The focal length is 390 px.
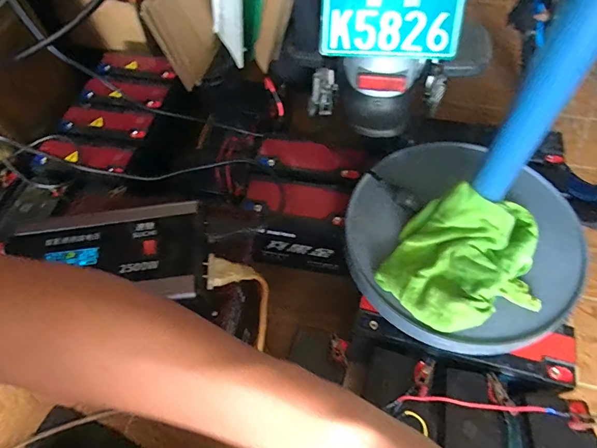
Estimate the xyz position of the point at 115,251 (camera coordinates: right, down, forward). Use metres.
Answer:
(-0.172, 0.026, 0.369)

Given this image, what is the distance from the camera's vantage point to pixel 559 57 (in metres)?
0.289

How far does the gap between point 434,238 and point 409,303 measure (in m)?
0.082

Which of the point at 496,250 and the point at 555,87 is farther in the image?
the point at 496,250

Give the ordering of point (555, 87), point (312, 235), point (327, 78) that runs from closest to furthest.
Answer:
1. point (555, 87)
2. point (312, 235)
3. point (327, 78)

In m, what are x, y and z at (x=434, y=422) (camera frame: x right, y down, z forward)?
(0.146, 0.214, 0.423)

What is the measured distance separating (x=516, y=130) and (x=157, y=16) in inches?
22.06

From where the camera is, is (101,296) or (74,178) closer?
(101,296)

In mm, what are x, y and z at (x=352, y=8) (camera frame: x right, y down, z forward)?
(65, -264, 480)

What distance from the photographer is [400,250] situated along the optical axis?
1.618ft

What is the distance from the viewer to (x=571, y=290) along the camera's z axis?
46.0 cm

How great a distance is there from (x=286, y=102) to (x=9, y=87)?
521 mm

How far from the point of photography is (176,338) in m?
0.220

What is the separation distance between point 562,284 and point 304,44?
51.7 centimetres

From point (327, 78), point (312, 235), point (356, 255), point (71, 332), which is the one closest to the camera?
point (71, 332)

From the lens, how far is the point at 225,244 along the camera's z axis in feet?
1.305

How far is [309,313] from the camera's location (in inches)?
27.00

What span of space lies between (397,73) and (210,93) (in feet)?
1.503

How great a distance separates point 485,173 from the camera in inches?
15.78

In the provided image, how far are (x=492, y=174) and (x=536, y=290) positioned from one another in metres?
0.174

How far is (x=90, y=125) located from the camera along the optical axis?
684 mm

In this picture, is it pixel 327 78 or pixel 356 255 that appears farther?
pixel 327 78

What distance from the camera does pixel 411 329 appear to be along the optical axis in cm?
48.6
